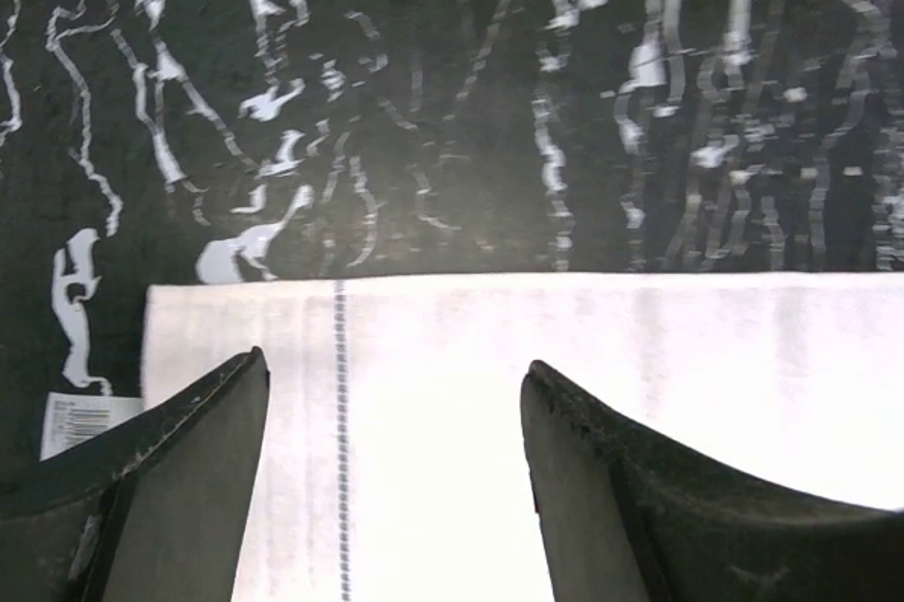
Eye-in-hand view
Input: how far do I still have to push forward to be even with the tag seen at (82, 416)
(Unit: centimeters)
Output: 2.5 cm
Input: Before grasping the tag seen at (82, 416), should you move the gripper right? (yes/no)
Output: no
Input: In order to align with the white towel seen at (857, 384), should the arm translate left or right?
Output: right
